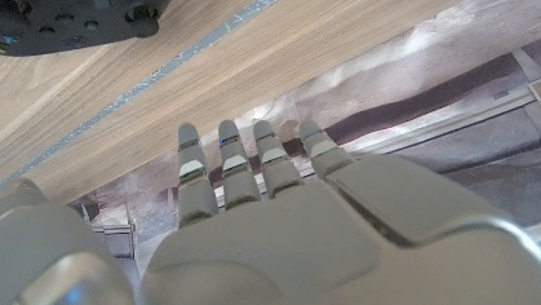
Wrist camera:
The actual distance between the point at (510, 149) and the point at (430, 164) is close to 9.1 centimetres.
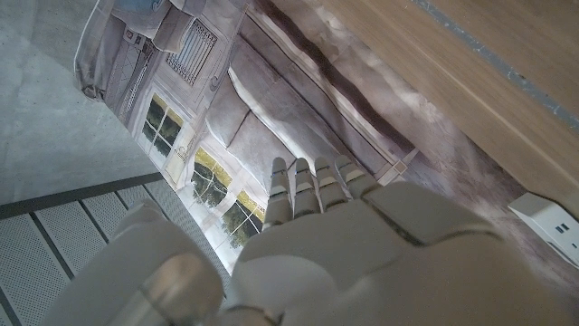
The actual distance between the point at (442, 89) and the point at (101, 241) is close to 175.1 centimetres.
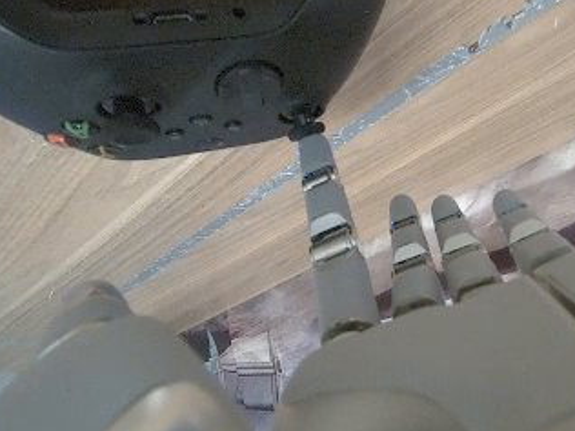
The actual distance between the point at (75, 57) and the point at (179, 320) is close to 70.0 centimetres.
